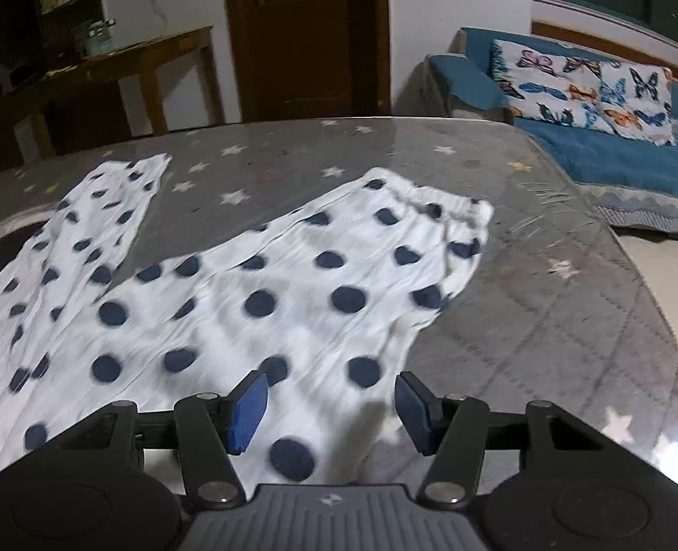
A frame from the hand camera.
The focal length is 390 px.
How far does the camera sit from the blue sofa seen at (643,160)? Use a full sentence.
From the lens, the blue sofa seen at (643,160) is about 1214 mm away.
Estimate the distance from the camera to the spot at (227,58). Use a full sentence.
The spot at (227,58) sits 1849 mm from the camera.
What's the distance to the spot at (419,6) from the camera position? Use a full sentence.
The image puts the spot at (419,6) at a depth of 1596 mm.
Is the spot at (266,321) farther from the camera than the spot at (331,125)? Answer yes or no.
no
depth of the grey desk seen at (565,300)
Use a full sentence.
The grey desk seen at (565,300) appears at a camera distance of 221 mm.
